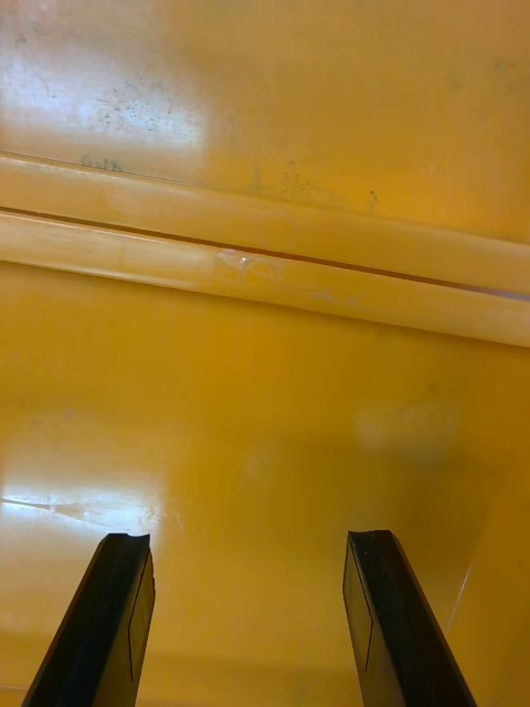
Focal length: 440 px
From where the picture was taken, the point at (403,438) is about 225 mm away.
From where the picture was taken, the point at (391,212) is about 195 mm away.
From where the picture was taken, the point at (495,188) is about 193 mm away.
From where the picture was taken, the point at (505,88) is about 182 mm away.
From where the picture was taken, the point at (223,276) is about 136 mm away.
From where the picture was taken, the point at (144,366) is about 212 mm away.
